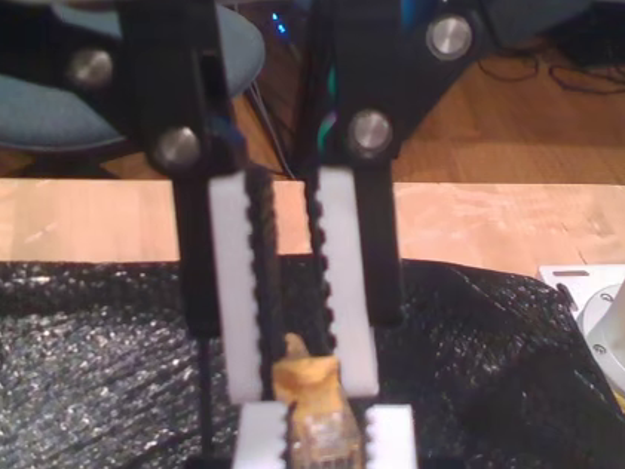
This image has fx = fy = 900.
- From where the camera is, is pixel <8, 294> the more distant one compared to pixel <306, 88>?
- No.
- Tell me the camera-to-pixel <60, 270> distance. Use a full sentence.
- Pixel <60, 270> lies at roughly 50.6 cm from the camera.
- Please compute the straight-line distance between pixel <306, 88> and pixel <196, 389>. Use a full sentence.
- The distance of pixel <306, 88> from pixel <196, 389> is about 137.7 cm.
